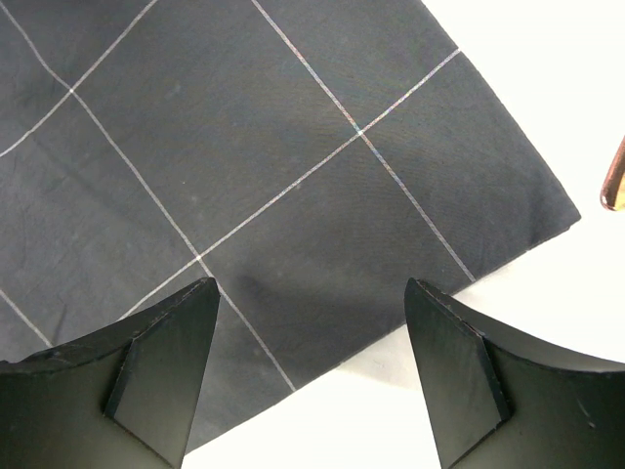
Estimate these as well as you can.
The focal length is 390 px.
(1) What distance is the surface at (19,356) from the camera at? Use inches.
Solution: Approximately 7.5 in.
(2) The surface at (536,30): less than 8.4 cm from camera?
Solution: No.
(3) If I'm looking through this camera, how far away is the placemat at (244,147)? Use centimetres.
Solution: Approximately 16.5 cm.
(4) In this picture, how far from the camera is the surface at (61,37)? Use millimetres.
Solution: Approximately 174 mm.
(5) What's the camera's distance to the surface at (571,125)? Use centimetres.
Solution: Approximately 14.4 cm.
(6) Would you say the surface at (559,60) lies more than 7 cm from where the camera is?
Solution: Yes.
